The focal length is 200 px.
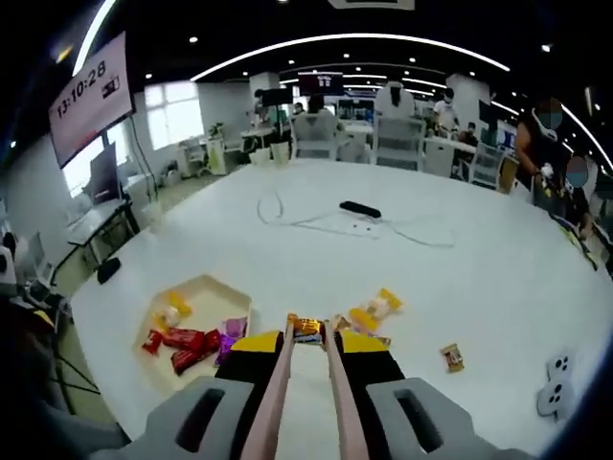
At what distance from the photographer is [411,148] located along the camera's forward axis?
1.482 meters

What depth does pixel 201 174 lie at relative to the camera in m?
3.917

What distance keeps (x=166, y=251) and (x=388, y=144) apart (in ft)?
5.709

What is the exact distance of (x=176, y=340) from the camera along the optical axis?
0.212 m

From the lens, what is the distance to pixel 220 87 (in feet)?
13.490

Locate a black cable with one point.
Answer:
[316, 218]

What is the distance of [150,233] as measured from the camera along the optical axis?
0.518 metres

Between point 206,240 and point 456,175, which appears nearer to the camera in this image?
point 206,240

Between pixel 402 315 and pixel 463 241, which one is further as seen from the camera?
pixel 463 241

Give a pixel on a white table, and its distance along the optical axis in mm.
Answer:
(460, 268), 325 mm

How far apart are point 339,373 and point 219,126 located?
4.091 meters

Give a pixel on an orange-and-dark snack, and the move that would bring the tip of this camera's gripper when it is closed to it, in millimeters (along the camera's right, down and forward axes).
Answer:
[306, 327], offset (-14, 0, -11)

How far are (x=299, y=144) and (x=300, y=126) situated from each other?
0.194m

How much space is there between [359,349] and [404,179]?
2.643 ft

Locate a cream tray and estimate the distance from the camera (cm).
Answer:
[206, 288], 31.7 cm

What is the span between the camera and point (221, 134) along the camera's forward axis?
10.431ft

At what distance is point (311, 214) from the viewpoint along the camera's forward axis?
1.738ft

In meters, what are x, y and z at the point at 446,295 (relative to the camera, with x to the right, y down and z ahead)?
(0.235, 0.099, 0.280)

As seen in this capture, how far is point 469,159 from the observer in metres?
1.862

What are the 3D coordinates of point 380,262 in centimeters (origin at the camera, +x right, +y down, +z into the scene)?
(13.4, 4.6, 36.6)

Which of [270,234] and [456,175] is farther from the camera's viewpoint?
[456,175]
